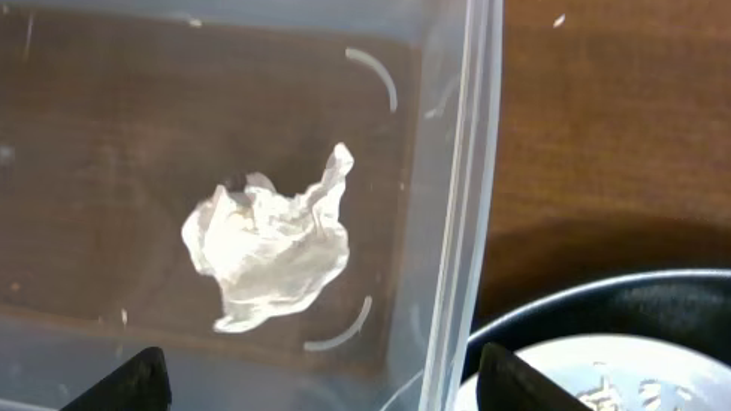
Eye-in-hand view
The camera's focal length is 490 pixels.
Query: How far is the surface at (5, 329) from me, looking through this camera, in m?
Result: 0.229 m from the camera.
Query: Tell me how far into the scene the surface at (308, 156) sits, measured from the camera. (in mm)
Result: Around 239 mm.
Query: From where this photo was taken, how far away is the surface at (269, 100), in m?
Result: 0.242 m, roughly.
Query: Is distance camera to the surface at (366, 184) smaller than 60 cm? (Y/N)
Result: Y
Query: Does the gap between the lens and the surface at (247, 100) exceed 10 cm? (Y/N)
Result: Y
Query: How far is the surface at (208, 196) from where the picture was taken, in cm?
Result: The depth is 23.6 cm.
